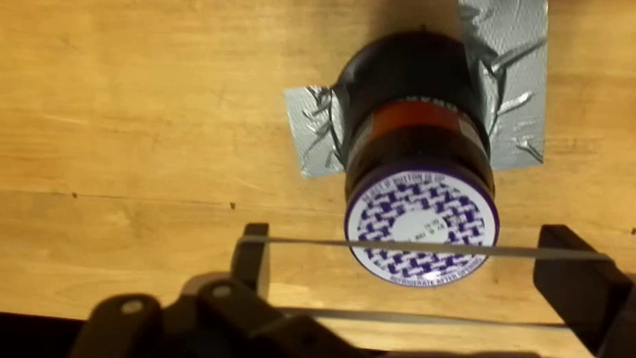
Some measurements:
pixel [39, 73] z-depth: 0.358 m
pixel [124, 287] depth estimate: 0.462 m
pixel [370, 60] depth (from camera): 0.308 m
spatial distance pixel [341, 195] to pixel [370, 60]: 0.111 m
